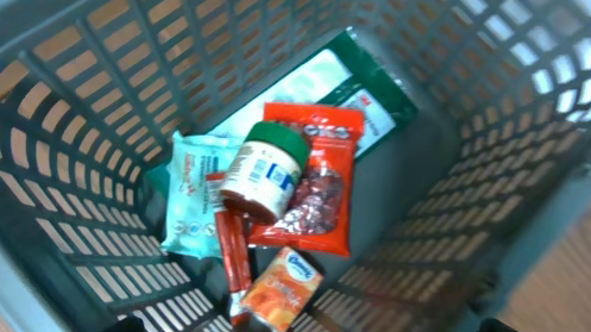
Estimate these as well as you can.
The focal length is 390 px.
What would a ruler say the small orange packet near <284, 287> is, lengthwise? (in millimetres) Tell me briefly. Around 74 mm, longest side.
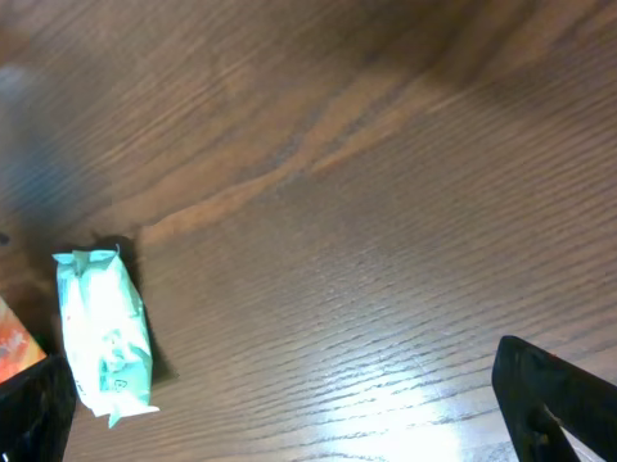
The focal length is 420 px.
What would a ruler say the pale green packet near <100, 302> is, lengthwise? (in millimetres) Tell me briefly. Around 124 mm, longest side.
